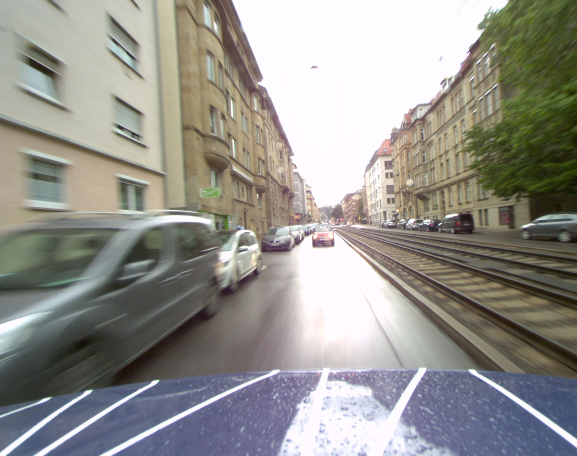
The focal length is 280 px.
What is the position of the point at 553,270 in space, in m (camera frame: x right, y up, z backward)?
(7.19, -1.17, -6.82)

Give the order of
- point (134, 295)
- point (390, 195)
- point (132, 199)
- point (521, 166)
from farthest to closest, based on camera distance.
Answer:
point (390, 195) > point (521, 166) > point (132, 199) > point (134, 295)

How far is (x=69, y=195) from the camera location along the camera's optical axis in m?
8.55

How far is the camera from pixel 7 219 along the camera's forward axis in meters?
7.03

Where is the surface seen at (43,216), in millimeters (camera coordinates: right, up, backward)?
(-5829, 273, -7810)

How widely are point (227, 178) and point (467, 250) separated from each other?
15.9 m

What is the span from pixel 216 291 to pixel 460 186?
35.0 m

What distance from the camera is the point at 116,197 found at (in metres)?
10.2

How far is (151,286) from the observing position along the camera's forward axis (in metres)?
3.56

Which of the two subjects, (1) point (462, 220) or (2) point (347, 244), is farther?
(1) point (462, 220)

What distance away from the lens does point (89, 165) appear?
9242 mm

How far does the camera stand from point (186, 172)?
15971 mm

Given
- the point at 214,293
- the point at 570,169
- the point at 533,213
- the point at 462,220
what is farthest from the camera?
the point at 462,220

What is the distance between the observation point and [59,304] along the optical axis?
2.71 metres

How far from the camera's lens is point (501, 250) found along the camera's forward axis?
33.5ft

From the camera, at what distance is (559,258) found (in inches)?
292

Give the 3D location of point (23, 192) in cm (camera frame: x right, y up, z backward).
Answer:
(-593, 82, -739)

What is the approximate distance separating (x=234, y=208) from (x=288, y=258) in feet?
29.7

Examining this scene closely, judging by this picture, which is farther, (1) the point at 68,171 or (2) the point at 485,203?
(2) the point at 485,203

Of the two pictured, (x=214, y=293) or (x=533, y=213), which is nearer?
(x=214, y=293)

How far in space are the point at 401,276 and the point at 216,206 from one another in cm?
1362

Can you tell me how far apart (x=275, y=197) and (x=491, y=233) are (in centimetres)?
2655

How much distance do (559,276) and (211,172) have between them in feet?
57.3
